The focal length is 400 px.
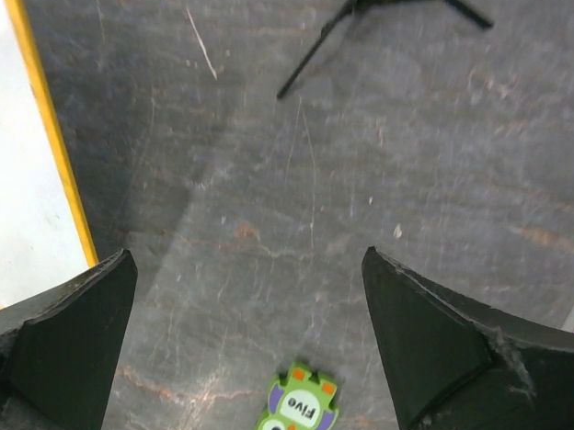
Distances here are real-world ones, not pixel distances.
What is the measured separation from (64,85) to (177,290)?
0.20 metres

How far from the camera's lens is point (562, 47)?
351 millimetres

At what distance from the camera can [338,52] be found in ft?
1.12

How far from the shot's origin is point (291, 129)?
1.100ft

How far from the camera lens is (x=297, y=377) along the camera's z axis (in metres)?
0.31

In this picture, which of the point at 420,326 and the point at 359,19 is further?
the point at 359,19

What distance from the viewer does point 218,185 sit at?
1.080 feet

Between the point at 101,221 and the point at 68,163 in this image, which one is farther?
the point at 101,221

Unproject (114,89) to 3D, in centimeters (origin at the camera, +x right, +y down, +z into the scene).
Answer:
(-14.8, -10.8, 33.0)

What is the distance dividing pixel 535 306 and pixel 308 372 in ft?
0.63

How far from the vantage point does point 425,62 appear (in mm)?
344

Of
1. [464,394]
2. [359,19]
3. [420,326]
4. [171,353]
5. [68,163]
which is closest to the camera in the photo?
[464,394]

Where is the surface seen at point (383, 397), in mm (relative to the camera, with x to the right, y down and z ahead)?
(76, 146, 325)

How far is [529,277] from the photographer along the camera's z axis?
0.34 m

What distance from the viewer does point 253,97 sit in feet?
1.10

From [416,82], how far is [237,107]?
0.15 metres

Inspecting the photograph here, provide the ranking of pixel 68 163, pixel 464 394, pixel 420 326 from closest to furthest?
1. pixel 464 394
2. pixel 420 326
3. pixel 68 163

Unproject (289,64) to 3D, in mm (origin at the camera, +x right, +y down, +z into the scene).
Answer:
(1, -128, 339)

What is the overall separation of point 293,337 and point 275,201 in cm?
11.2

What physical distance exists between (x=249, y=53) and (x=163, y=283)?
20.7 centimetres

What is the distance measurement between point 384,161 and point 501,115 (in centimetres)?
10.6

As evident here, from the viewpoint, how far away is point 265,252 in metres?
0.33

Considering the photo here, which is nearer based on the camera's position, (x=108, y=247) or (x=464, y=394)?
(x=464, y=394)
